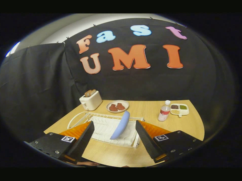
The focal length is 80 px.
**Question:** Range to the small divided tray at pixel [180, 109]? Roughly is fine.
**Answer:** 50 centimetres

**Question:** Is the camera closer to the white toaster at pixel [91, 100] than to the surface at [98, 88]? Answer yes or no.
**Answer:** yes

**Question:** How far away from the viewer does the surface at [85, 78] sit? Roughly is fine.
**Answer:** 95 centimetres

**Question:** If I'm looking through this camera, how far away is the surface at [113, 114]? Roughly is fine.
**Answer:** 62 centimetres

